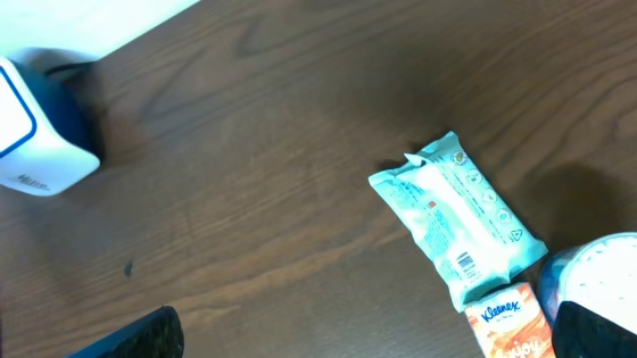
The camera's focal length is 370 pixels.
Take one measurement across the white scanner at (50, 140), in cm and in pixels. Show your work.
Real size ≈ 12.9 cm
Edges: (50, 80), (50, 194)
Size in the image = 194 - 80 = 114 px
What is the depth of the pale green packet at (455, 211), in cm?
29.7
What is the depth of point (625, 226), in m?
0.288
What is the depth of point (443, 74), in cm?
34.7
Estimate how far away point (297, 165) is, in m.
0.365
